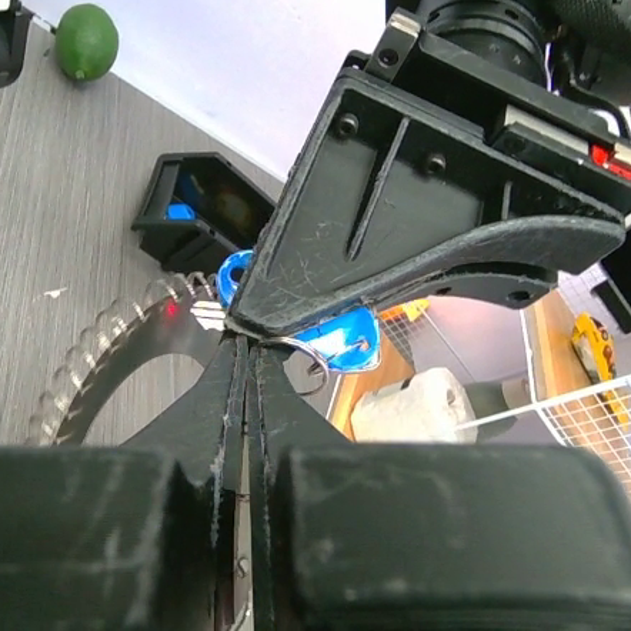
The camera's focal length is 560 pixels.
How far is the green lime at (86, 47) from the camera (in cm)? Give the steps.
True span ≈ 7.8 cm
Edge pixels: (86, 3), (86, 80)
Span in the image = 80 − 3 = 77 px
Depth = focal length × true span / span in the image = 560 × 7.8 / 77 = 56.7 cm
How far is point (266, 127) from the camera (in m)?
0.844
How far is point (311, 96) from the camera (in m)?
0.801
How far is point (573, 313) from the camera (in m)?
0.703
